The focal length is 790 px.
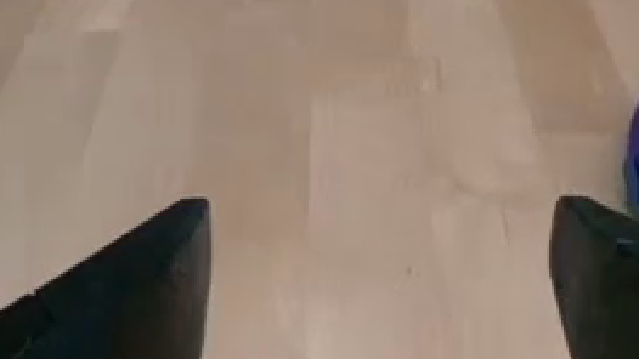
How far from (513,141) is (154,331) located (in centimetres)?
26.7

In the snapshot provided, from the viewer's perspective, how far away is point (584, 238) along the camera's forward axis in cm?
9.3

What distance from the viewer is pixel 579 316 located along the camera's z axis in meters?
0.095

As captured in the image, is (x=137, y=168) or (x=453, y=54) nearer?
(x=137, y=168)

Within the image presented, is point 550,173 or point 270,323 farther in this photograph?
point 550,173

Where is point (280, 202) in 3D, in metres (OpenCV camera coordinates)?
(-0.015, 0.008, 0.307)

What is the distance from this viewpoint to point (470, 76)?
1.176ft

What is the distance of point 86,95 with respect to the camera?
349 millimetres

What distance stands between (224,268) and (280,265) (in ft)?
0.066

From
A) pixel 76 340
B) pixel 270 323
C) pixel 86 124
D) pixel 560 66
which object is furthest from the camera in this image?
pixel 560 66

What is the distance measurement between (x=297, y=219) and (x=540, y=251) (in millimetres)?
90

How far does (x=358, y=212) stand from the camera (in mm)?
304

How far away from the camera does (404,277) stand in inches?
11.14

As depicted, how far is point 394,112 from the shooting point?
34.2 cm

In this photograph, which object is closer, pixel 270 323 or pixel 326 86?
pixel 270 323

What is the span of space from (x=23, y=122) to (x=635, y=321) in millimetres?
304

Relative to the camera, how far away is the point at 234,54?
0.370 metres

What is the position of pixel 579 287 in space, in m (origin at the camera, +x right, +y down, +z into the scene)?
(0.030, 0.012, 0.094)

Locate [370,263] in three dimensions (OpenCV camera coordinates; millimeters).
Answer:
(18, 30, 288)

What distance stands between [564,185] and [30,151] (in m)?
0.218

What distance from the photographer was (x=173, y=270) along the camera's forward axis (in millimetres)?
87

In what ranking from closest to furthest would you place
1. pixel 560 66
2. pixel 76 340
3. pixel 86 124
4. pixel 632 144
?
1. pixel 76 340
2. pixel 632 144
3. pixel 86 124
4. pixel 560 66

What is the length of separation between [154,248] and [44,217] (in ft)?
0.753
